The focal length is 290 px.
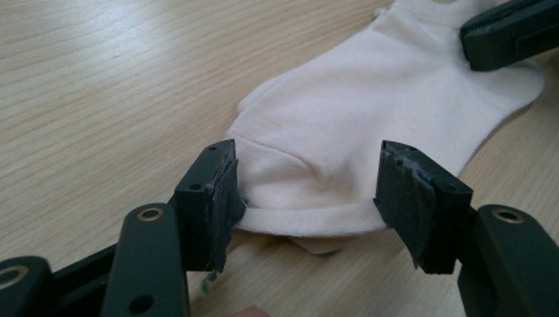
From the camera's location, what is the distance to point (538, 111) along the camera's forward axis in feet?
0.528

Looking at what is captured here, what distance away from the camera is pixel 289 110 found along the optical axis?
10.7cm

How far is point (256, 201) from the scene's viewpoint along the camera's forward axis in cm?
9.3

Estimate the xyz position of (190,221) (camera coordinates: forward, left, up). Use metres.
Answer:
(0.067, 0.021, -0.015)

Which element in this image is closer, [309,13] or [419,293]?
[419,293]

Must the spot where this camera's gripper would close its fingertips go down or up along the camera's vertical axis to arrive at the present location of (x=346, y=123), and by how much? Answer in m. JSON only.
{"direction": "up", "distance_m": 0.021}

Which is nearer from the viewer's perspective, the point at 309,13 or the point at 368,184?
the point at 368,184

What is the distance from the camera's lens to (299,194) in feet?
0.313

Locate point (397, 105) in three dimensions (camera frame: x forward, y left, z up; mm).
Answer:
(126, -52, 24)

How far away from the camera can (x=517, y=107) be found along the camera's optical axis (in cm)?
15.4

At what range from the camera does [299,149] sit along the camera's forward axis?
3.82 inches

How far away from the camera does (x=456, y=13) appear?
16.5 cm

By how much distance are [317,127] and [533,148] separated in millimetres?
124

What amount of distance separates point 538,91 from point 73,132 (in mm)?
237

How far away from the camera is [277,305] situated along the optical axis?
0.302ft

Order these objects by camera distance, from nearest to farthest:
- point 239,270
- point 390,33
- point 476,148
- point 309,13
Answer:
point 239,270, point 476,148, point 390,33, point 309,13

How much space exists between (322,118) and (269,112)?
20 mm

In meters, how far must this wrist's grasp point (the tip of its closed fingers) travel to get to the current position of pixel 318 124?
0.022

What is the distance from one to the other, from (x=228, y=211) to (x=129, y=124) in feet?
0.218

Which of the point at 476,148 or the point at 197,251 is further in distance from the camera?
the point at 476,148

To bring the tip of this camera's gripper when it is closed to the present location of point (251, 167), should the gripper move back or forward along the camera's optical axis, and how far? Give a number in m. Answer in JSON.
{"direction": "back", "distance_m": 0.018}

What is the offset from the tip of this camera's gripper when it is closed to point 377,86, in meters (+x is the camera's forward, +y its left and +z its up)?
(0.016, -0.035, 0.040)

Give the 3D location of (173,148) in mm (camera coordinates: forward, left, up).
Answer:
(115, 43, 4)

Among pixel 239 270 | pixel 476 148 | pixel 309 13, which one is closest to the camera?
pixel 239 270

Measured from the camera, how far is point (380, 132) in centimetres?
11.4

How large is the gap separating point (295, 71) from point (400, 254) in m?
0.083
